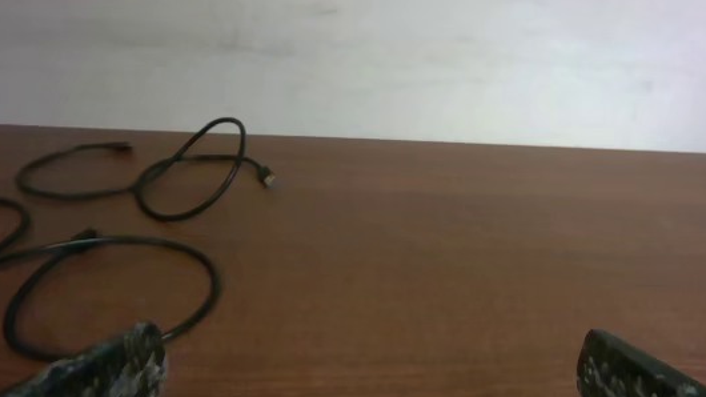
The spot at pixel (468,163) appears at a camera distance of 57.5 cm.
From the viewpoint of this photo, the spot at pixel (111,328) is 32.4 cm away.
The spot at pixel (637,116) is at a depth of 60.3 cm.
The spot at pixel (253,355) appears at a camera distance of 30.5 cm.
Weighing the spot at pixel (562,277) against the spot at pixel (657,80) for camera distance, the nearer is the spot at pixel (562,277).
